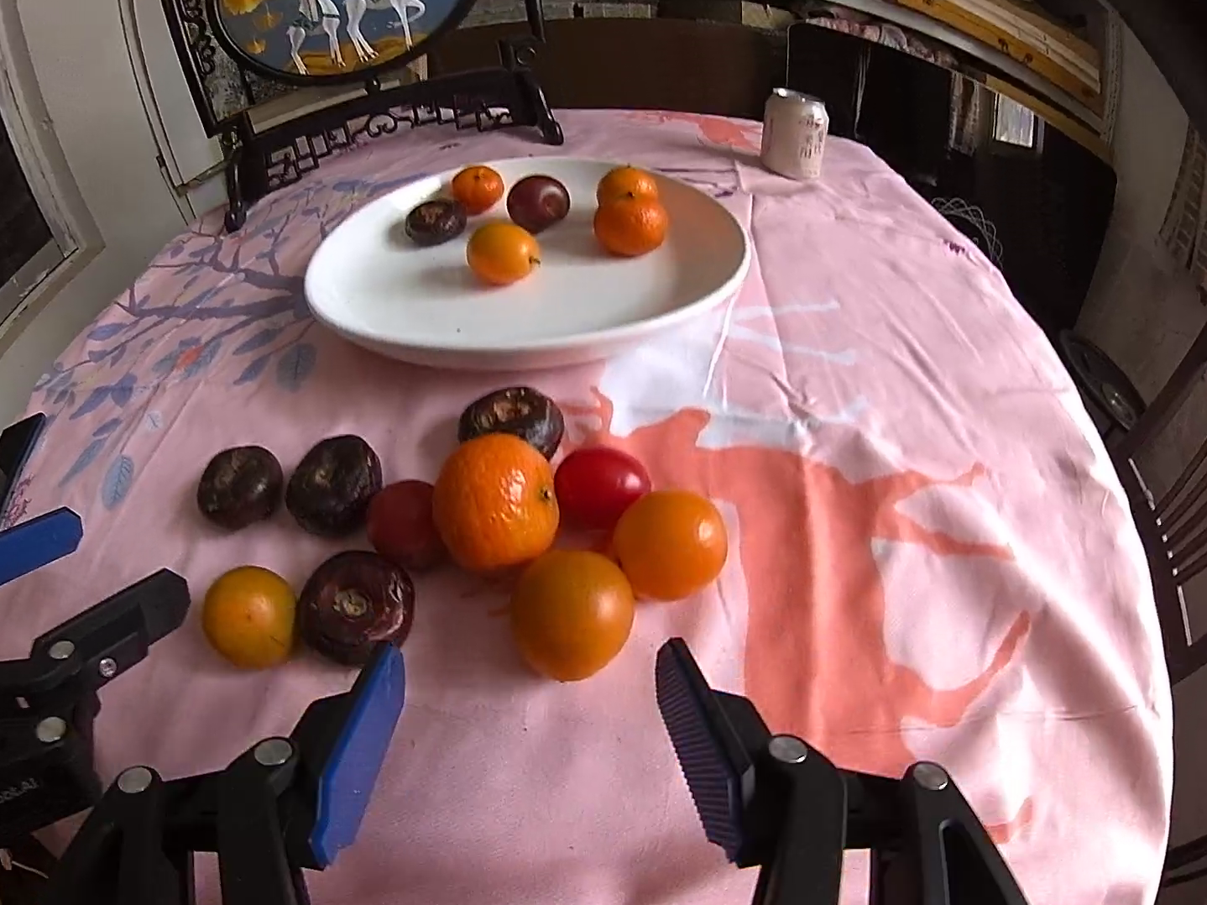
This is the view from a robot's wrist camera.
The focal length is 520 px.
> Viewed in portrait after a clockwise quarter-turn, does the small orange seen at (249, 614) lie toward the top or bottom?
top
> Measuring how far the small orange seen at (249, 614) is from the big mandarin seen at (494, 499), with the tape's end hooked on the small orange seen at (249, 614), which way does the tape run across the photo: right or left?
right
